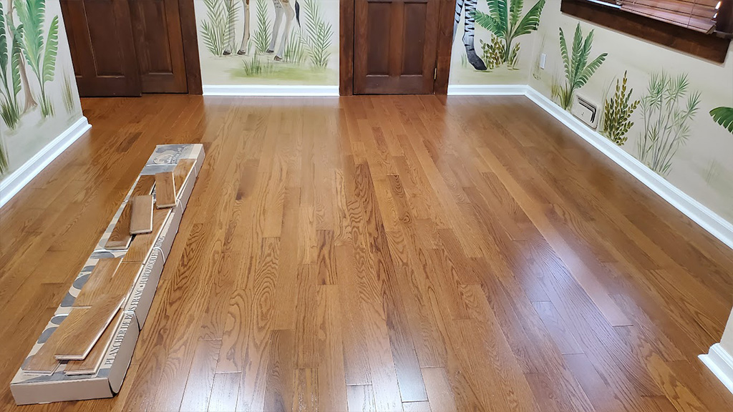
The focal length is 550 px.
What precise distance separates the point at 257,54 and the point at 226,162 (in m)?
1.59

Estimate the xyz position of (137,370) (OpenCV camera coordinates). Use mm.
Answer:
(-730, 523, 1746)

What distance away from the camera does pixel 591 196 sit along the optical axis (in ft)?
9.70

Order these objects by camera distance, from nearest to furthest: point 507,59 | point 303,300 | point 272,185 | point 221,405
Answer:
1. point 221,405
2. point 303,300
3. point 272,185
4. point 507,59

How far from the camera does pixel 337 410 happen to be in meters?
1.62

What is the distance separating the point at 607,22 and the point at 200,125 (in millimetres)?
2792

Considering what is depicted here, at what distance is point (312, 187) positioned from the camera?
2.99 m

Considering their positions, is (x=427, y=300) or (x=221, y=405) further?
(x=427, y=300)

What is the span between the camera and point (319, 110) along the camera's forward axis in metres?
4.29

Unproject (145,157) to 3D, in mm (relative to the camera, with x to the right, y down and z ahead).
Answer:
(-1325, -290, 3291)

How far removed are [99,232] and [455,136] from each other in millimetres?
2308

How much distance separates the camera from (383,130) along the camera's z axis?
3875 mm

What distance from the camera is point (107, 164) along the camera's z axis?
320 centimetres

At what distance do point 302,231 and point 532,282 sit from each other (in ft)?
3.43

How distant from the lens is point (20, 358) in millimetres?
1768

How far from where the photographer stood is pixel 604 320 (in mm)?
2010

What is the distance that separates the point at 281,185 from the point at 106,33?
7.71 feet

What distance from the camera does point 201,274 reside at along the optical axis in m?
2.22

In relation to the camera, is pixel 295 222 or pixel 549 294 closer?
pixel 549 294

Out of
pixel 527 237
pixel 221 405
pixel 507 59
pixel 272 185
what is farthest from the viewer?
pixel 507 59

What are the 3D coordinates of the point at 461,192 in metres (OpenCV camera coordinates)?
(0.51, -0.07, 2.96)

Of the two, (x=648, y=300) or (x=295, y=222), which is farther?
(x=295, y=222)

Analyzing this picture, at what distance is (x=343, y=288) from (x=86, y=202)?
1494mm
